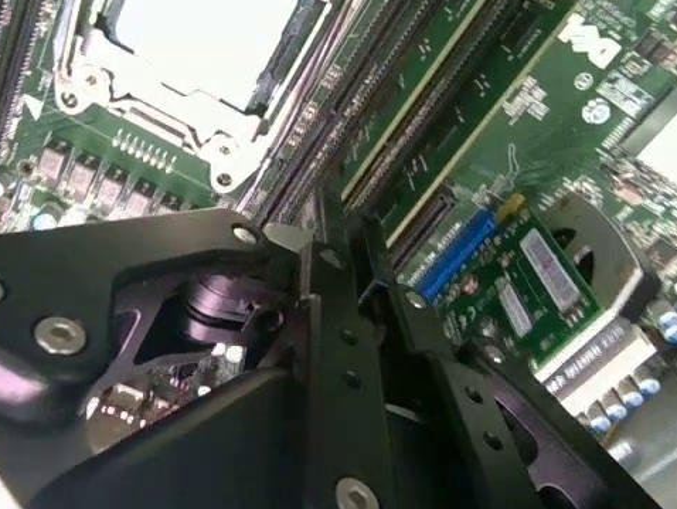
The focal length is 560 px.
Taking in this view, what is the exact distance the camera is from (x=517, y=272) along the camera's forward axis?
0.174 metres

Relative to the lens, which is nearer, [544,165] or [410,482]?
[410,482]

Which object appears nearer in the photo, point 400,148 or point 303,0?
point 303,0

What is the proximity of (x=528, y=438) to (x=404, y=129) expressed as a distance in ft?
0.346

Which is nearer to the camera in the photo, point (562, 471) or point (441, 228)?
point (562, 471)

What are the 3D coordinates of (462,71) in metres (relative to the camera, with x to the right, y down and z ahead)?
(0.037, -0.055, 0.171)

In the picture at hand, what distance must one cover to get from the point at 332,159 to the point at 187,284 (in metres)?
0.095

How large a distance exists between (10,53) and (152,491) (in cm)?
16.0

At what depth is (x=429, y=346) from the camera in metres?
0.117

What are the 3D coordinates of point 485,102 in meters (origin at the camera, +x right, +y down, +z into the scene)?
(0.040, -0.042, 0.158)

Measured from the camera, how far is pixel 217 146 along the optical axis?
7.19 inches

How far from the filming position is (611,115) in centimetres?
18.7

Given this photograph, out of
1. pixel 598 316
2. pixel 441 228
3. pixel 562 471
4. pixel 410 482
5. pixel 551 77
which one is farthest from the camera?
pixel 441 228

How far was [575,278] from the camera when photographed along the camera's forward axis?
0.152m

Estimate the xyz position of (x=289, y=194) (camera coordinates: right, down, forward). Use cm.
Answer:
(-1.7, -2.1, 19.7)

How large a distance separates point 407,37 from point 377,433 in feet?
0.422

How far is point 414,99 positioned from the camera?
16.8 centimetres

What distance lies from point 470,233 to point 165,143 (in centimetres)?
11.0

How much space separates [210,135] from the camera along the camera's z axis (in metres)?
0.181

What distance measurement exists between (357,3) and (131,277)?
114mm

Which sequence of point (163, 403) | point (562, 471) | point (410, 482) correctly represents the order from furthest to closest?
point (163, 403) → point (562, 471) → point (410, 482)

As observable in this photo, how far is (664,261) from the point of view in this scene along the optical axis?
0.219m

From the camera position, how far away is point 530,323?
0.159 meters
